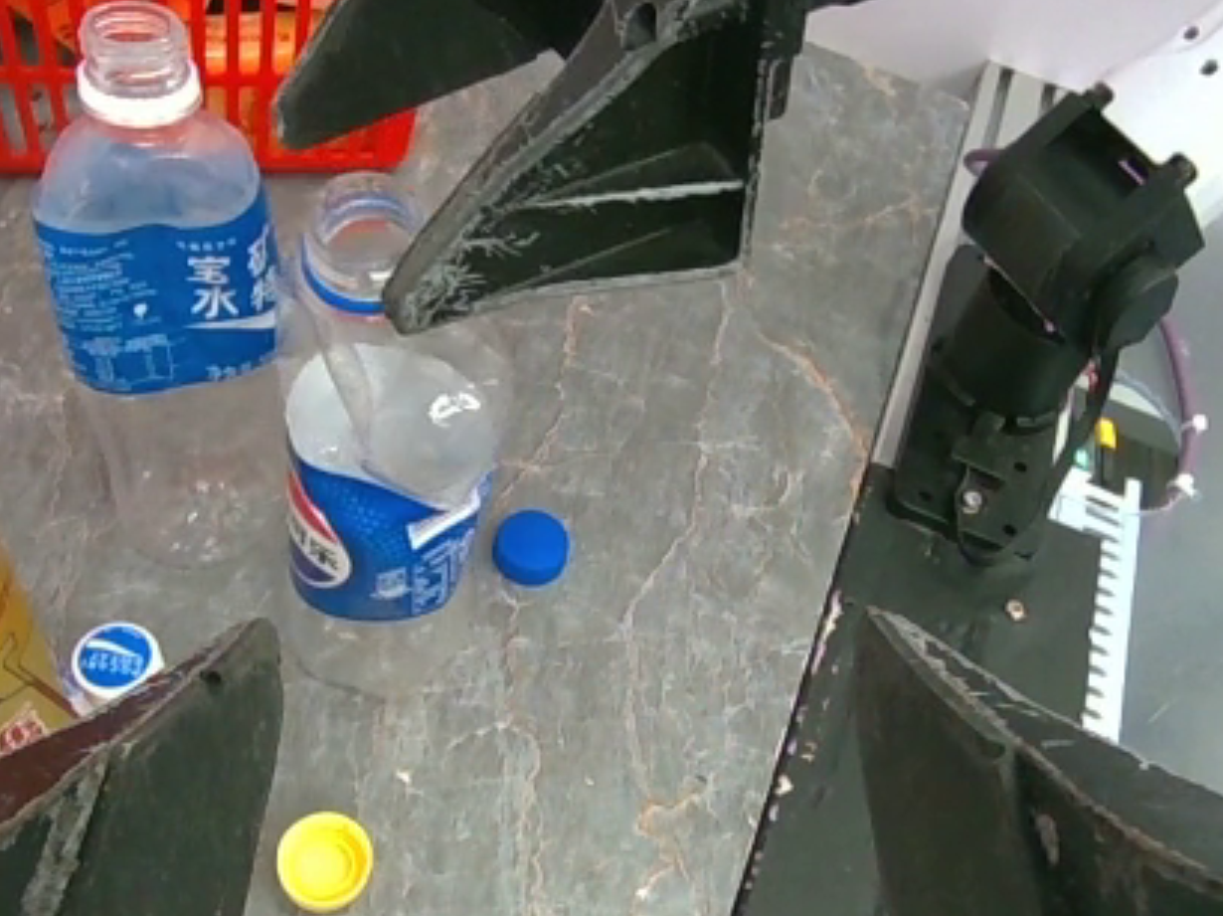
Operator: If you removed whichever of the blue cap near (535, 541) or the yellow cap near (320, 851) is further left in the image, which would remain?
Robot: the blue cap
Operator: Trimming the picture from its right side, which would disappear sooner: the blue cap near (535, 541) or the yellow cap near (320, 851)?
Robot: the blue cap
